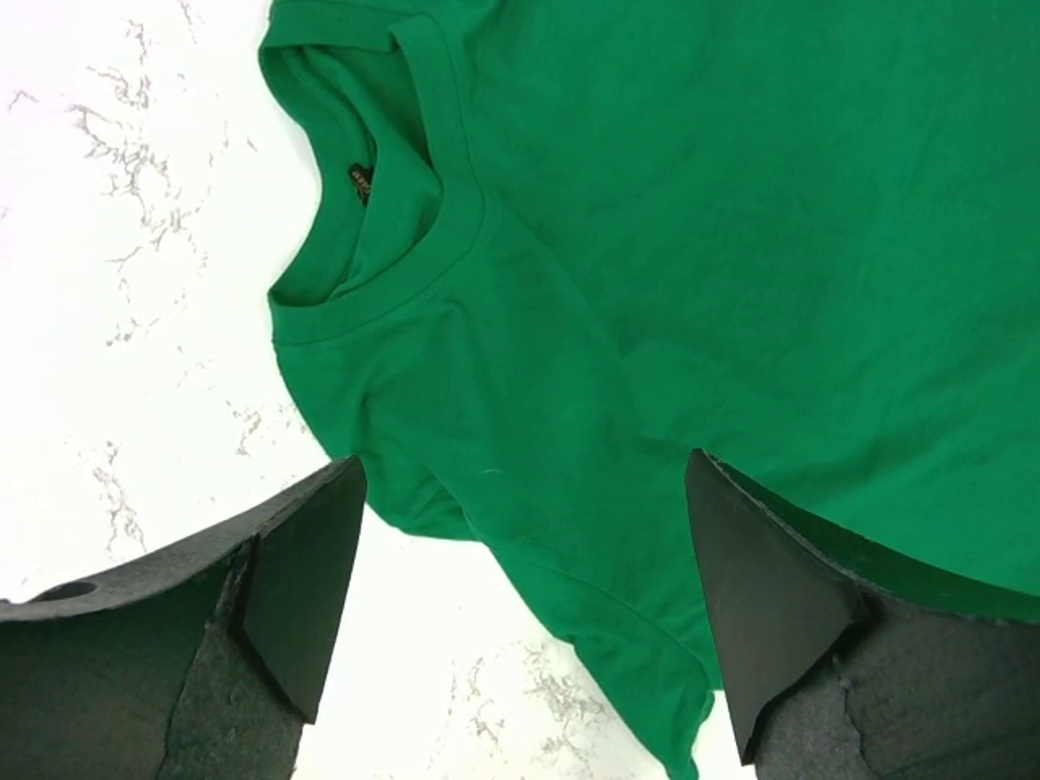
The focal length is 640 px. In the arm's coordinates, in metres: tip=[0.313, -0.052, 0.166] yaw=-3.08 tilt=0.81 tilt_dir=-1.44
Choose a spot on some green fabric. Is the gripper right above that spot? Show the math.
Green fabric: pixel (662, 228)
Spot straight below the gripper: (550, 411)
Error right in the picture ≈ 0.050 m
Error up in the picture ≈ 0.083 m
Picture right, in the arm's axes = (cos(yaw), sin(yaw)) = (cos(-3.08), sin(-3.08)) = (-0.998, -0.062)
Picture up, in the arm's axes = (-sin(yaw), cos(yaw)) = (0.062, -0.998)
Move = error right × picture right + error up × picture up = 0.050 × (-0.998, -0.062) + 0.083 × (0.062, -0.998) = (-0.045, -0.086) m
Goal = tip + move = (0.313, -0.052) + (-0.045, -0.086) = (0.268, -0.138) m
Distance to move = √((-0.045)² + (-0.086)²) = 0.097 m
Lined up (within 0.02 m)? 0.097 ≥ 0.02, so no
